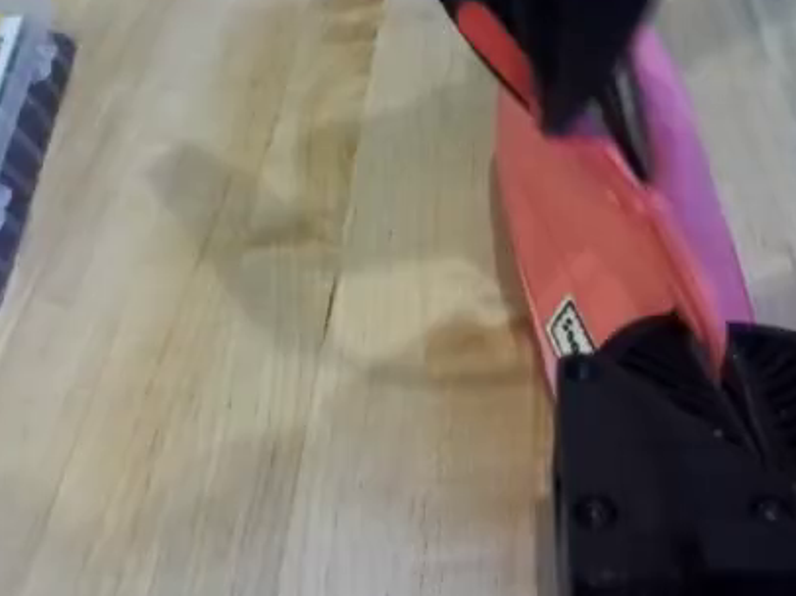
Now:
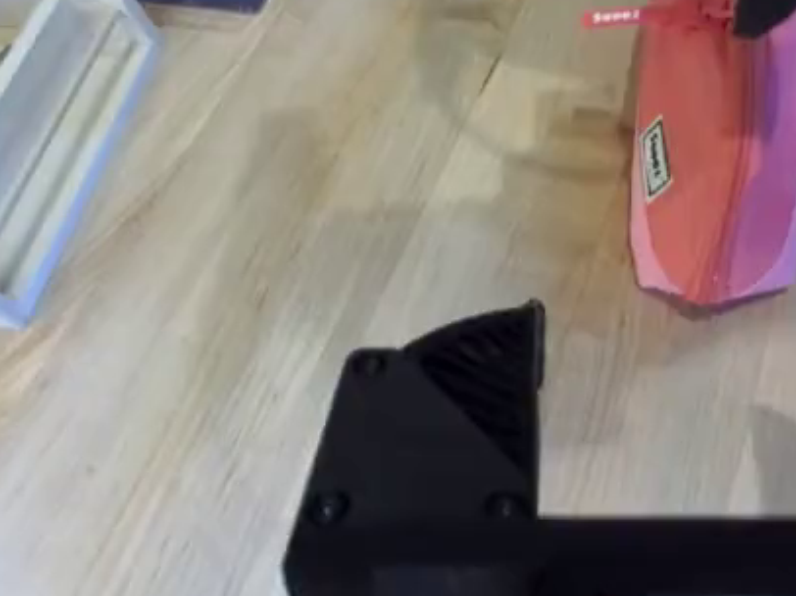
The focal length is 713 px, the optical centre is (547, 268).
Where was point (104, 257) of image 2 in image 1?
out of view
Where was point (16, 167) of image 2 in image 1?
out of view
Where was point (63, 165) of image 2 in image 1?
out of view
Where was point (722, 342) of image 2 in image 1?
hidden
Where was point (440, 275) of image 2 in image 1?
out of view
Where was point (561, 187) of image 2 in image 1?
[466, 425]
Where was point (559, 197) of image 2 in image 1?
[467, 440]
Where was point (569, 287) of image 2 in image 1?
[520, 566]
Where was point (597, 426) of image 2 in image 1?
out of view
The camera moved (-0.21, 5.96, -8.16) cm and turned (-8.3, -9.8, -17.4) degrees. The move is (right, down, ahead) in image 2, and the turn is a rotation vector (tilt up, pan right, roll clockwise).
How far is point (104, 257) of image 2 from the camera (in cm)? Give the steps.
Same point in image 1: out of view, so can't triangulate
Depth by eye ≈ 36.2 cm
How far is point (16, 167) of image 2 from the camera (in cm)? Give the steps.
Same point in image 1: out of view, so can't triangulate
Depth by eye ≈ 36.5 cm
